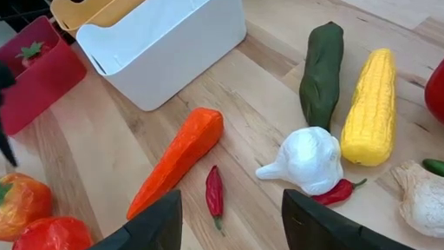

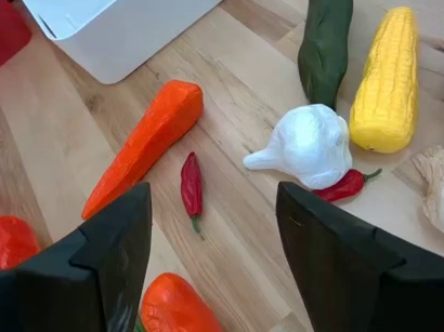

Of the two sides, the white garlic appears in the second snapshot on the right.
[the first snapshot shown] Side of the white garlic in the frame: right.
